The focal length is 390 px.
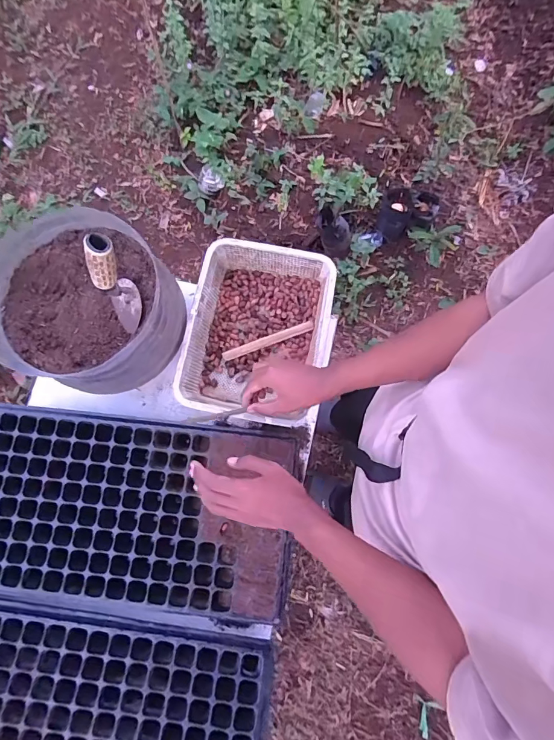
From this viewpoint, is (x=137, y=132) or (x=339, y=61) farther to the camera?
(x=137, y=132)

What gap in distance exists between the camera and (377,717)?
51.23 inches

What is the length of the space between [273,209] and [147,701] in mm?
1359

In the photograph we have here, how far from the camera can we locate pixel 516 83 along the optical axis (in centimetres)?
167.7

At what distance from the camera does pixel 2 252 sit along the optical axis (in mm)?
554

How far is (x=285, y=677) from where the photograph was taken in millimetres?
1303

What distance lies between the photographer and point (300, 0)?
4.753ft

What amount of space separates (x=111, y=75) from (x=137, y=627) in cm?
206.3

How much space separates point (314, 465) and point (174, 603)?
818mm

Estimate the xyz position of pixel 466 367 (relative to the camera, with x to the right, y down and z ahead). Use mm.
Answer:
(155, -3, 321)

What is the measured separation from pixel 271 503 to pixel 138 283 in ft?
1.169

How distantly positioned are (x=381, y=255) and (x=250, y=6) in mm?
1104

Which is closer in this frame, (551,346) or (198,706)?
(551,346)

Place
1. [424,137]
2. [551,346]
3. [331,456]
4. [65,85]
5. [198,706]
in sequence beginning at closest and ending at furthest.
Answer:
[551,346], [198,706], [331,456], [424,137], [65,85]

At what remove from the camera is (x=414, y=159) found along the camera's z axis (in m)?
1.477

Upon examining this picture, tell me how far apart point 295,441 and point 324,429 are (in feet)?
2.449

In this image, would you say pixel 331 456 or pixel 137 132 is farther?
pixel 137 132

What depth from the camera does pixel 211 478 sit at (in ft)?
1.658

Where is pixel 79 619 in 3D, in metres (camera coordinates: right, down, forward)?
(-0.286, 0.361, 0.590)

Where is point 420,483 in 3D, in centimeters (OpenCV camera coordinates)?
(12.0, 9.4, 33.1)

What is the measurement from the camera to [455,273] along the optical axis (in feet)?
4.767

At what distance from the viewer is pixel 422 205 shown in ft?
4.281

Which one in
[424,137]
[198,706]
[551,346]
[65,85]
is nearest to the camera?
[551,346]
